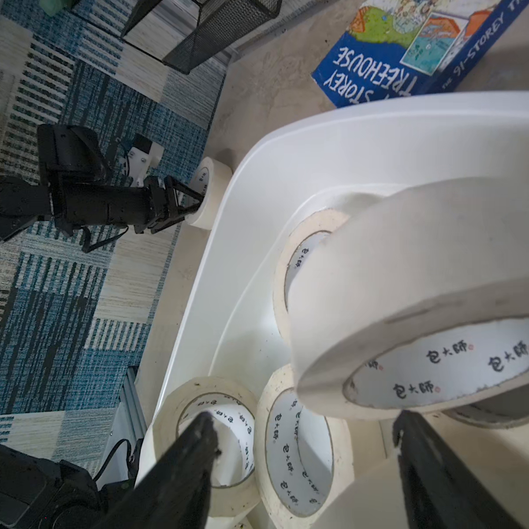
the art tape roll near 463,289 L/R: right
